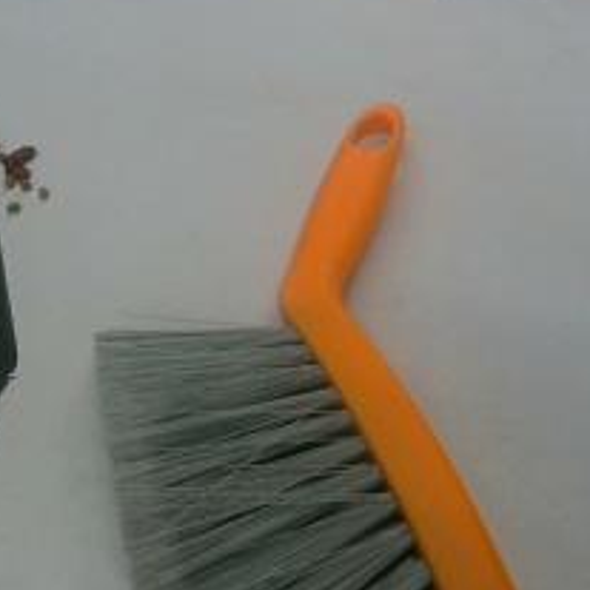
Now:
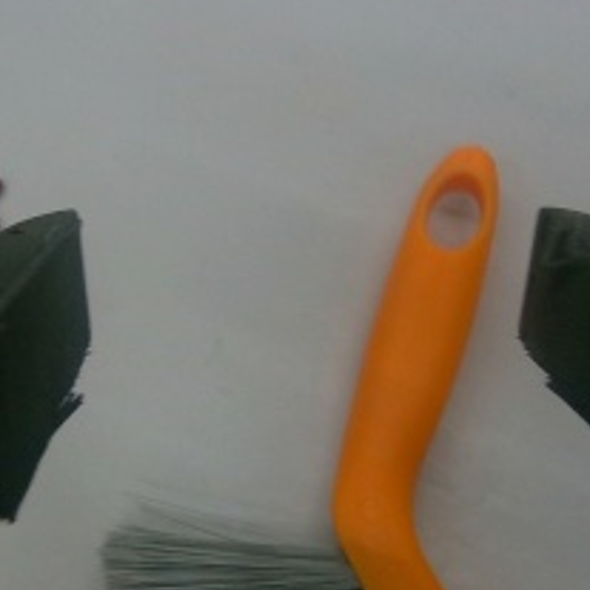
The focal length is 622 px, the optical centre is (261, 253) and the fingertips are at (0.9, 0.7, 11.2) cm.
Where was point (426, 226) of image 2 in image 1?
[353, 143]
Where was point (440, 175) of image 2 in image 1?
[364, 116]
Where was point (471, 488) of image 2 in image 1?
[394, 298]
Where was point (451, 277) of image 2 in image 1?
[370, 160]
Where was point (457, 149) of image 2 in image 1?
[377, 103]
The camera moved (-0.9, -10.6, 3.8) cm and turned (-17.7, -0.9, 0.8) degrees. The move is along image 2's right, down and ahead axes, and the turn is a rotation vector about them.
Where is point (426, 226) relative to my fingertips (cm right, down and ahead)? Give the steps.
Same point in image 1: (353, 143)
Lens distortion: small
Corrected for the turn = (353, 143) rotated by (17.7, 0.9, -0.8) degrees = (371, -76)
Shift in y = -76 - 226 = -302 px
Pixels from centre = -76 - 253 = -329 px
Depth = (focal length · move down - pixels from centre · move ahead) / shift = (622 · (-10.6) - (-329) · 3.8) / (-302) = (-6593.2 - (-1250.2)) / (-302) = -5343 / (-302) = 17.7 cm
Right of the camera = (x - centre x) · depth / focal length = (426 - 261) · 17.7 / 622 = 4.7 cm
Down from the camera = (y - centre y) · depth / focal length = (226 - 253) · 17.7 / 622 = -0.8 cm
From the fingertips = (right, down, depth) - fingertips = (4.7, -0.8, 17.7) - (0.9, 0.7, 11.2) = (3.8, -1.5, 6.5) cm
Is that point where the fingertips would close? no
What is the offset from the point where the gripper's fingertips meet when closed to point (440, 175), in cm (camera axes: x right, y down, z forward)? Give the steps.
Same point in image 1: (364, 116)
Lens distortion: small
Corrected for the turn = (364, 116) rotated by (17.7, 0.9, -0.8) degrees = (385, -110)
Shift in y = -110 - 175 = -285 px
Pixels from centre = -110 - 253 = -363 px
Depth = (focal length · move down - pixels from centre · move ahead) / shift = (622 · (-10.6) - (-363) · 3.8) / (-285) = (-6593.2 - (-1379.4)) / (-285) = -5213.8 / (-285) = 18.3 cm
Right of the camera = (x - centre x) · depth / focal length = (440 - 261) · 18.3 / 622 = 5.3 cm
Down from the camera = (y - centre y) · depth / focal length = (175 - 253) · 18.3 / 622 = -2.3 cm
From the fingertips = (right, down, depth) - fingertips = (5.3, -2.3, 18.3) - (0.9, 0.7, 11.2) = (4.4, -3.0, 7.1) cm
Is that point where the fingertips would close? no
